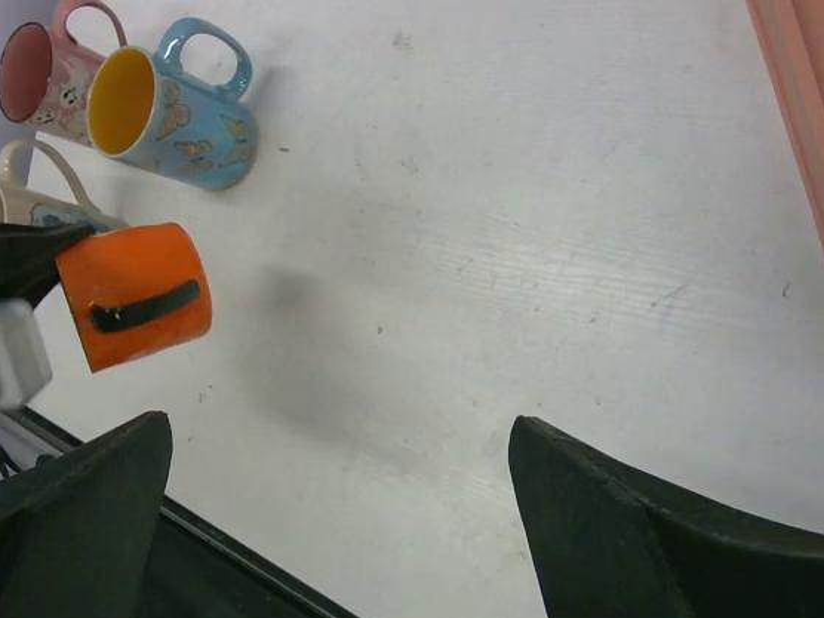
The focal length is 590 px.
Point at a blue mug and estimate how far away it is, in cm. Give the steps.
Position in the image: (178, 126)
Edges: (98, 71), (254, 119)
Span in the image = sqrt((254 - 98)**2 + (119 - 71)**2) = 163 px
Real span ~ 12.8 cm
Depth = focal length * real span / span in the image = 590 * 12.8 / 163 = 46.3 cm
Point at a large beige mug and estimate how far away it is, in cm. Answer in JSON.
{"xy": [0, 199], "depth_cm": 52.3}
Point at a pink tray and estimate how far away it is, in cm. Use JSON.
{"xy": [790, 25], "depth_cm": 31.2}
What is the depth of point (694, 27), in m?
0.344
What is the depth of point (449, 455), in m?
0.420
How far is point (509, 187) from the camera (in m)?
0.401
